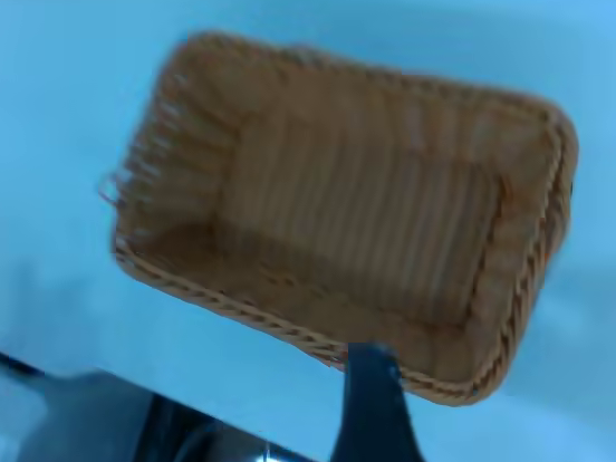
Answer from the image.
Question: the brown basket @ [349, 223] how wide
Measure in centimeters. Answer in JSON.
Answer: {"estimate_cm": 19.6}

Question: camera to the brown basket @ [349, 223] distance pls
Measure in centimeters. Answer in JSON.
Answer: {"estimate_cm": 58.6}

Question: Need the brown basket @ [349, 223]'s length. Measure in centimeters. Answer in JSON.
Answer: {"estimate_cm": 30.5}

